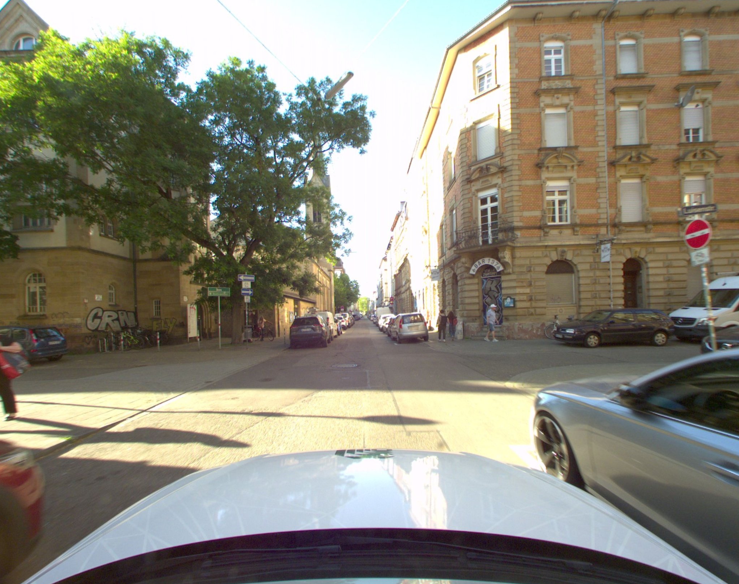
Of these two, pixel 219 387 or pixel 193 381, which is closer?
pixel 219 387

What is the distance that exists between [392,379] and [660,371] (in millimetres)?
6206

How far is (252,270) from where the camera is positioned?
17254 millimetres

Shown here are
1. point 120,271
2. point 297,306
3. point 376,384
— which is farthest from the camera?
point 297,306

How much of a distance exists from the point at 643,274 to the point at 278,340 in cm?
2054

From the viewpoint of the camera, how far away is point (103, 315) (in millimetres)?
18219

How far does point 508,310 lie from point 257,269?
12.8 metres

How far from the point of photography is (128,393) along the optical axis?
7.00m

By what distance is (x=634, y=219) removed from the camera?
17.6m

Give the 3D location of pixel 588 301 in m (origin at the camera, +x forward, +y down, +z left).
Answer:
(16.99, 0.48, -10.42)

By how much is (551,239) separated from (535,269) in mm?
1601

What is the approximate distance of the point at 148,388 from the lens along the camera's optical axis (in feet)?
25.2

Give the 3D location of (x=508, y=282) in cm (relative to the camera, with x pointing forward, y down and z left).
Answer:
(1735, -42, -675)

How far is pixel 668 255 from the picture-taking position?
56.9ft

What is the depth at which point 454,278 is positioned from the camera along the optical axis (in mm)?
21833

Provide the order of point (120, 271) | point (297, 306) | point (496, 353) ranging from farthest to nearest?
point (297, 306), point (120, 271), point (496, 353)

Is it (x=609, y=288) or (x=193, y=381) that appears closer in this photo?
(x=193, y=381)

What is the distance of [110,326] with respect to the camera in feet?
61.0

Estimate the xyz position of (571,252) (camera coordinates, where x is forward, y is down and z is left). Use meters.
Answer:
(17.17, -1.80, -9.65)

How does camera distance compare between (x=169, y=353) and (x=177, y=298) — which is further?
(x=177, y=298)

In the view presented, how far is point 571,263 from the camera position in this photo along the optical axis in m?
17.3

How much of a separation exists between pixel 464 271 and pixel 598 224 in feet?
21.2

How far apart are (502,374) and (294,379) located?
510 cm
